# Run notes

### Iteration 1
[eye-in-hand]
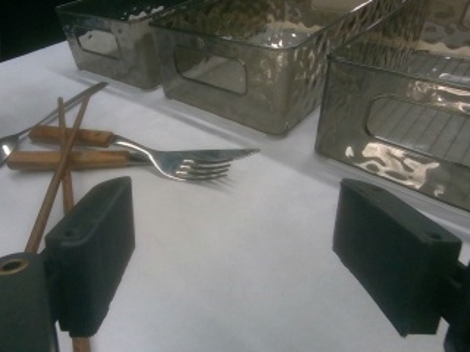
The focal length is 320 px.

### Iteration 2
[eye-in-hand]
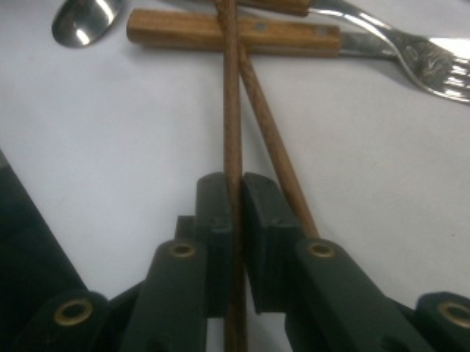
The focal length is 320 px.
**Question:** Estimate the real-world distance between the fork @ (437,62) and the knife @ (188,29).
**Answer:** Approximately 0.11 meters

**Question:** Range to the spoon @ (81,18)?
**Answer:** Approximately 0.16 meters

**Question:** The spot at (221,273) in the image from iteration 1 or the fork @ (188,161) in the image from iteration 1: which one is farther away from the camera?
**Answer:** The fork @ (188,161) in the image from iteration 1

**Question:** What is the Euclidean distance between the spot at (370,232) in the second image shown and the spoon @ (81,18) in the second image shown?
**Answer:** Approximately 0.17 meters

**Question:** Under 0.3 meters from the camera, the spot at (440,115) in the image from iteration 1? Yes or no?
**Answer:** Yes

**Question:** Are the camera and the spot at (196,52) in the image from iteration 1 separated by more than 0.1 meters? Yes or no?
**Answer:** Yes

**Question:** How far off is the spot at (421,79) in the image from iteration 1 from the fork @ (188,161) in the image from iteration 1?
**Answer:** Approximately 0.16 meters

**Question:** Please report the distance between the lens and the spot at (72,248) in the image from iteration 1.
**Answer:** Approximately 0.06 meters

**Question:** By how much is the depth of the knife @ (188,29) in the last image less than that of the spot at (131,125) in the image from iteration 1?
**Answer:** 0.16 meters

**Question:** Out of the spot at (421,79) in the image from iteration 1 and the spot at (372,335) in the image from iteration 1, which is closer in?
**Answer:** The spot at (372,335) in the image from iteration 1

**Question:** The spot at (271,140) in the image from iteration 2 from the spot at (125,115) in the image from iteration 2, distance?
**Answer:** Approximately 0.06 meters

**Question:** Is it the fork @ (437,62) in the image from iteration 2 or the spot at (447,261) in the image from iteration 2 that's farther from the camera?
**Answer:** The fork @ (437,62) in the image from iteration 2

